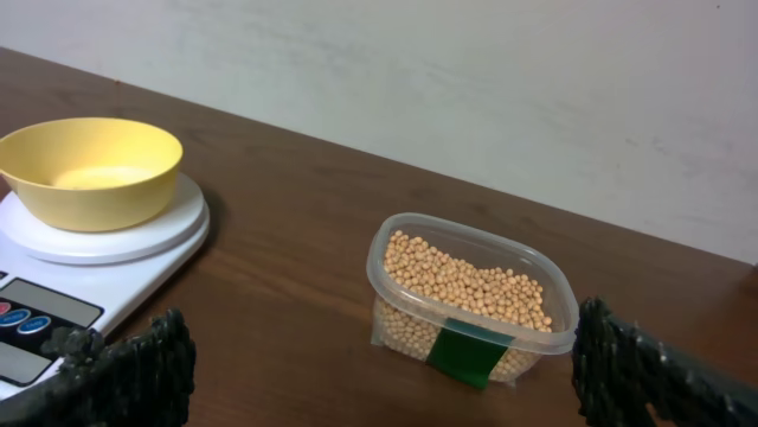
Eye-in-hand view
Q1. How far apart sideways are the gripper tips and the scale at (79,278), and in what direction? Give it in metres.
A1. left by 0.207 metres

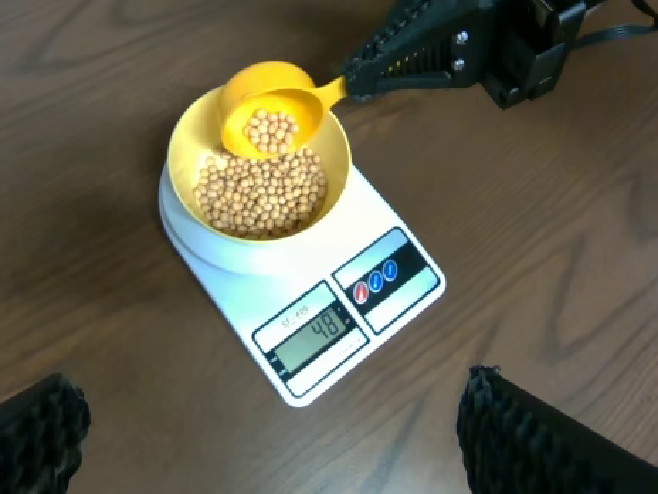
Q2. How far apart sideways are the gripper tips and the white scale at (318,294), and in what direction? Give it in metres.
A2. right by 0.030 metres

